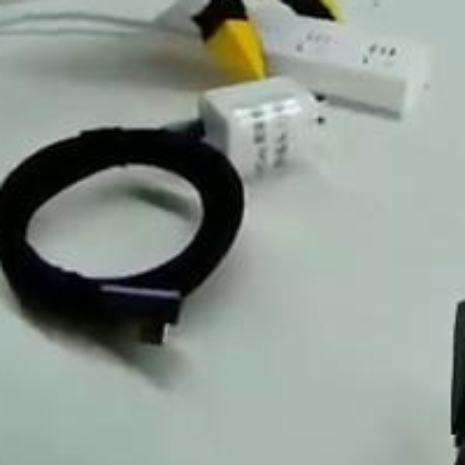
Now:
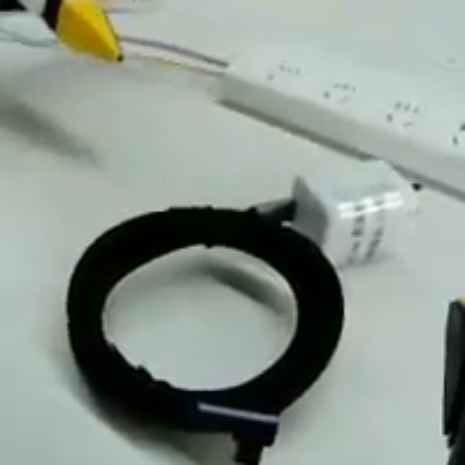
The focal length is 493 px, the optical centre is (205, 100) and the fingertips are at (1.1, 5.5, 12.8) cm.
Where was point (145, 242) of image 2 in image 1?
[63, 168]
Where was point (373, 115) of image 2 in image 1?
[283, 46]
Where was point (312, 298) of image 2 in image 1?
[214, 195]
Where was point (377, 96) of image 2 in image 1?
[290, 31]
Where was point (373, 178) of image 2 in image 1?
[274, 89]
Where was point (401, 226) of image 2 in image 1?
[307, 135]
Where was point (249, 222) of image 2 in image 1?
[159, 139]
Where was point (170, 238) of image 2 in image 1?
[87, 162]
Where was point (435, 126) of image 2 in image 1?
[346, 50]
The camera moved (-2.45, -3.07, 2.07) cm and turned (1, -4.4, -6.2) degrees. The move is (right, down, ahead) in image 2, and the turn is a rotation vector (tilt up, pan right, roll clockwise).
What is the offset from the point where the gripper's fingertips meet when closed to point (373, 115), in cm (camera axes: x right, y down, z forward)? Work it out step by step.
Match in image 1: (283, 46)
Lens distortion: small
With the camera's turn undone = (283, 46) rotated by (-1, 4.4, 6.2) degrees = (327, 65)
Parallax in y = 65 − 115 = -50 px
Pixels from centre = 65 − 100 = -35 px
Depth = (focal length × move down − pixels from centre × move ahead) / parallax = (493 × (-3.07) − (-35) × 2.07) / (-50) = (-1513.51 − (-72.45)) / (-50) = -1441.06 / (-50) = 28.8 cm
Right of the camera ≈ 10.2 cm
Down from the camera ≈ 0.9 cm
From the fingertips = (right, down, depth) − fingertips = (10.2, 0.9, 28.8) − (1.1, 5.5, 12.8) = (9.1, -4.6, 16.0) cm
Between the fingers? no
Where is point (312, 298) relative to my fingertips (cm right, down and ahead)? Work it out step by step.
Match in image 1: (214, 195)
Lens distortion: too large to triangulate
Depth ≈ 16.4 cm
Right of the camera ≈ 3.9 cm
Down from the camera ≈ 7.2 cm
From the fingertips = (right, down, depth) − fingertips = (3.9, 7.2, 16.4) − (1.1, 5.5, 12.8) = (2.8, 1.7, 3.6) cm
Between the fingers? no
